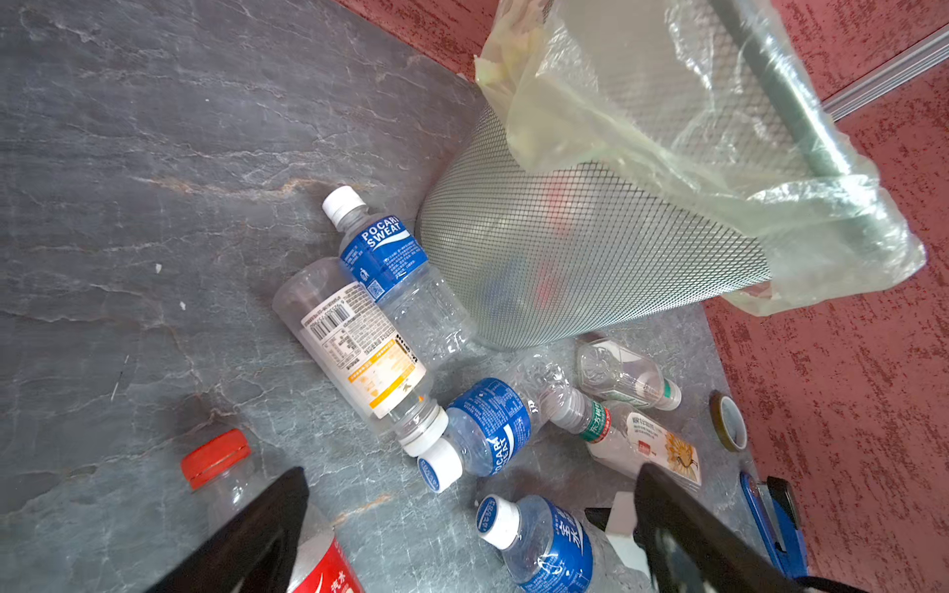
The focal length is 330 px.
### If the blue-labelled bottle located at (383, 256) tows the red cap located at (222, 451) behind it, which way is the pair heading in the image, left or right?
Right.

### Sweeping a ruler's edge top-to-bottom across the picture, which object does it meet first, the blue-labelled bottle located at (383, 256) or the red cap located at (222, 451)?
The blue-labelled bottle.

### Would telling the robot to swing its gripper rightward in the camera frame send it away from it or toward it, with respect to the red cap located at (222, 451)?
Away from it.

